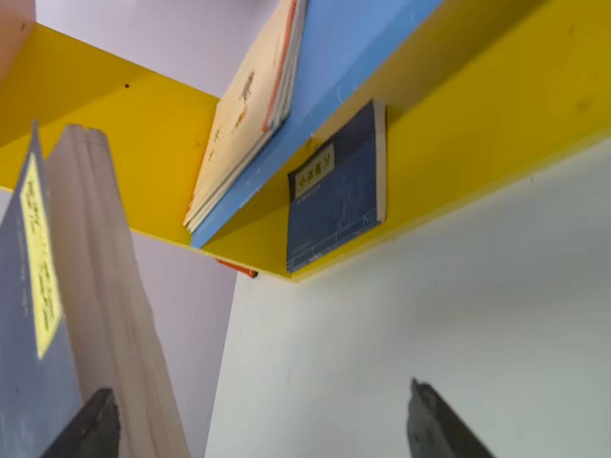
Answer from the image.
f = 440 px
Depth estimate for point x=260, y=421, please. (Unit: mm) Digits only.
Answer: 565
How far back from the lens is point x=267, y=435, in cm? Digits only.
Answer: 53.7
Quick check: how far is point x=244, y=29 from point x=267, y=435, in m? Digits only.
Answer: 0.539
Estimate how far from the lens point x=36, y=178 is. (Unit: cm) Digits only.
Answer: 19.9
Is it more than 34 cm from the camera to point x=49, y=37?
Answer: Yes
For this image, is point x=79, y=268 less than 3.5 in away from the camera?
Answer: No
